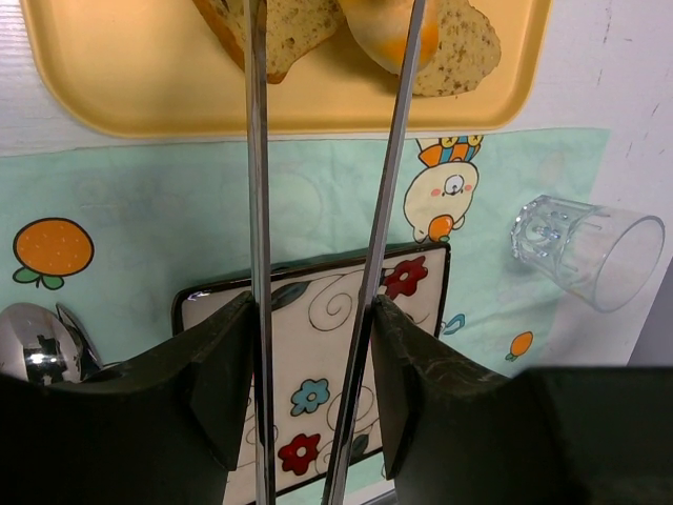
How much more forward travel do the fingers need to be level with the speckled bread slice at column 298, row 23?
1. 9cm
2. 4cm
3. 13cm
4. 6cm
3
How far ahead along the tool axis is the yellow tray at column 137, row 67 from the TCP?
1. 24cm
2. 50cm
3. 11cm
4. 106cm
3
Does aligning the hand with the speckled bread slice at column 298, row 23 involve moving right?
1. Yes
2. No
2
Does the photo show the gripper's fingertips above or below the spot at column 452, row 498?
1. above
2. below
1
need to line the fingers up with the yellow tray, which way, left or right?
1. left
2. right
1
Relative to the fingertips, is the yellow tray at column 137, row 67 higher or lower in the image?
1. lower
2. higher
2
